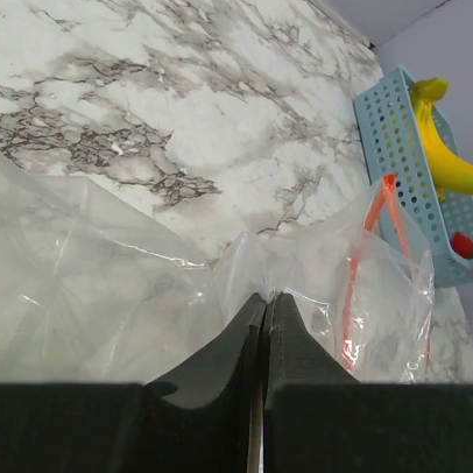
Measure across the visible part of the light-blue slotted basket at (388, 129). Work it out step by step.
Physical size ≈ 30.6 cm
Opposite edges: (371, 89), (468, 282)
Apparent size = sqrt((468 - 371)^2 + (282 - 89)^2) = 216 px
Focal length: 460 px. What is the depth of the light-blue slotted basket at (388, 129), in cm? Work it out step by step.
Depth = focal length * physical size / apparent size = 460 * 30.6 / 216 = 65.2 cm
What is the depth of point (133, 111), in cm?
31.2
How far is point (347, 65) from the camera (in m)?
0.71
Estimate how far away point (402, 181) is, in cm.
59.0
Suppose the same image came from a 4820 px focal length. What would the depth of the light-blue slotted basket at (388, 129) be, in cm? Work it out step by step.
Depth = focal length * physical size / apparent size = 4820 * 30.6 / 216 = 682.8 cm
